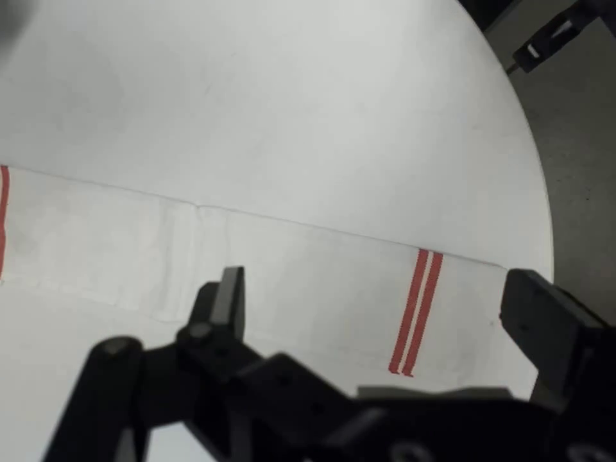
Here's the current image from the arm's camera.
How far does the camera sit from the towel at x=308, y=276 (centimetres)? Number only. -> 52.4
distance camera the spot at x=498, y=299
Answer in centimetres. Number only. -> 50.2
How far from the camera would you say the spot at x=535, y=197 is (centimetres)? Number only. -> 49.0
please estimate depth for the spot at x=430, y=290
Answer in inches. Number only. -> 20.1
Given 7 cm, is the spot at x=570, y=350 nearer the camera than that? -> No
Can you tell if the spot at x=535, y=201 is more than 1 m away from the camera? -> No
